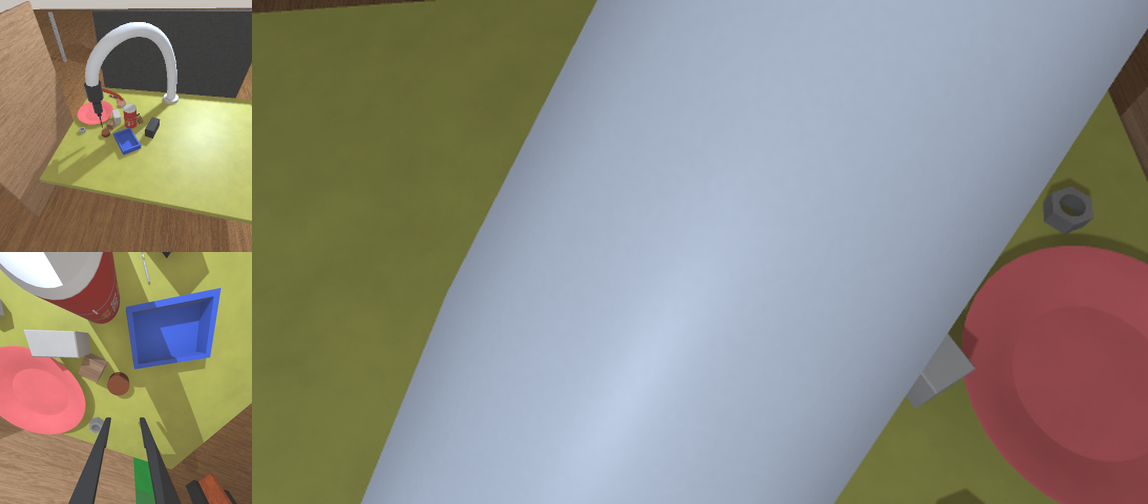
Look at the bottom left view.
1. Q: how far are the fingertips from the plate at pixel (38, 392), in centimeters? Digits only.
21.2
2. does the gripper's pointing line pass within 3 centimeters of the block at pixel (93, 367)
Nope.
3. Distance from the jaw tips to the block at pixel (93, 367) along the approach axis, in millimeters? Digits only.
58
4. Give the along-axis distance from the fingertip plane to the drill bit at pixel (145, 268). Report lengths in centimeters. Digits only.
8.9
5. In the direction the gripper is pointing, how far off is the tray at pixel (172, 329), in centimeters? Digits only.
8.9
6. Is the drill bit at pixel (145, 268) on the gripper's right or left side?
right
